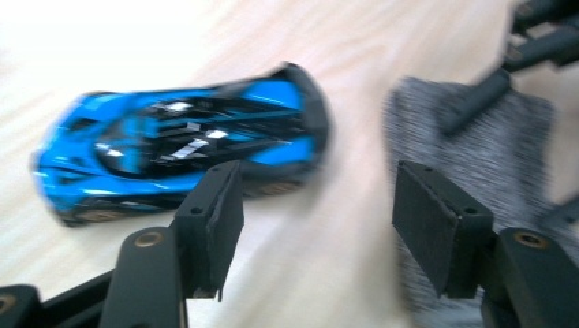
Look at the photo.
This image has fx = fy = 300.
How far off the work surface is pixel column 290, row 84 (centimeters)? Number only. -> 3.2
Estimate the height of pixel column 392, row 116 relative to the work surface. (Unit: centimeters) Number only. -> 1.5
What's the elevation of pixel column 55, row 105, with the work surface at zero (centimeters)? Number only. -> 0.0
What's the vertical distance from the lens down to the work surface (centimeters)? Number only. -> 16.4
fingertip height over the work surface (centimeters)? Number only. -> 5.9
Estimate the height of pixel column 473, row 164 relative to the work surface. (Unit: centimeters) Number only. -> 2.8
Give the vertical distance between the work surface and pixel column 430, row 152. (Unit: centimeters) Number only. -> 2.4
